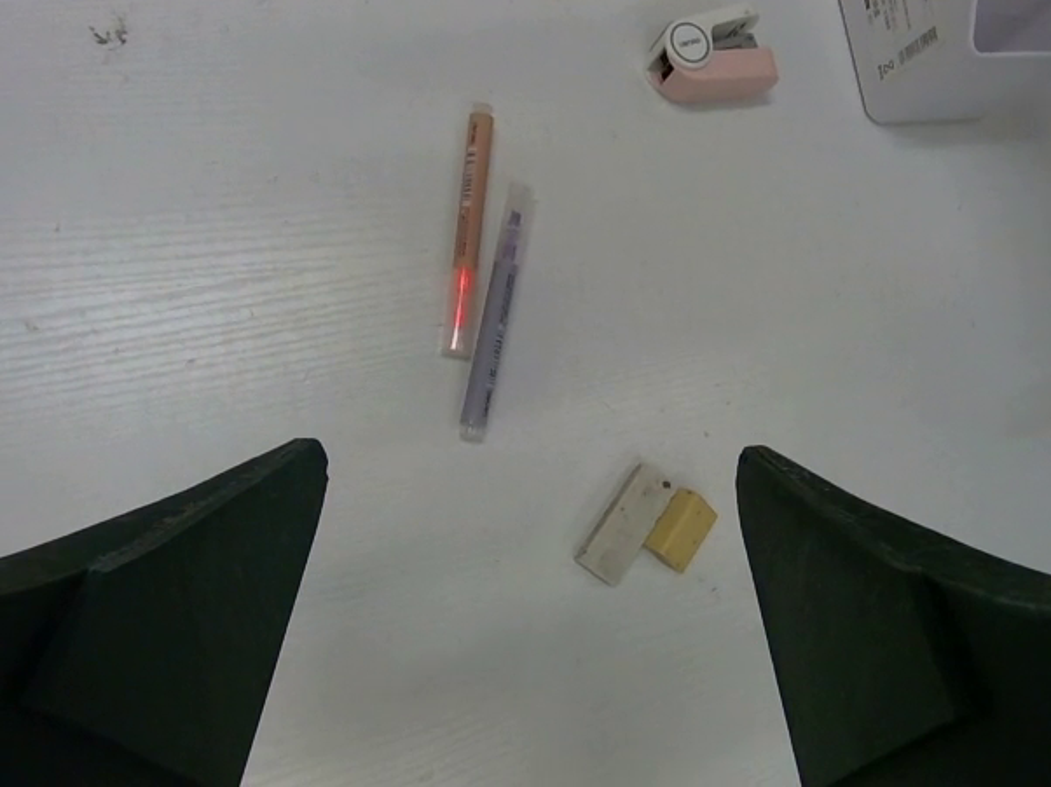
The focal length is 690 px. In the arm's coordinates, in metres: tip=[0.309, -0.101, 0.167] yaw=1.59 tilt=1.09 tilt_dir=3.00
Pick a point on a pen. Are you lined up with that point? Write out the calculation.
Pen: at (514, 227)
Going straight down, the gripper lands at: (435, 481)
Offset right in the picture ≈ 0.031 m
Offset up in the picture ≈ 0.117 m
Picture right, in the arm's axes = (cos(yaw), sin(yaw)) = (cos(1.59), sin(1.59)) = (-0.019, 1.000)
Picture up, in the arm's axes = (-sin(yaw), cos(yaw)) = (-1.000, -0.019)
Move = offset right * picture right + offset up * picture up = 0.031 * (-0.019, 1.000) + 0.117 * (-1.000, -0.019) = (-0.118, 0.029) m
Target = tip + move = (0.309, -0.101) + (-0.118, 0.029) = (0.191, -0.072) m
Distance to move = sqrt((-0.118)^2 + 0.029^2) = 0.122 m
Lined up (within 0.02 m)? 0.122 >= 0.02, so no
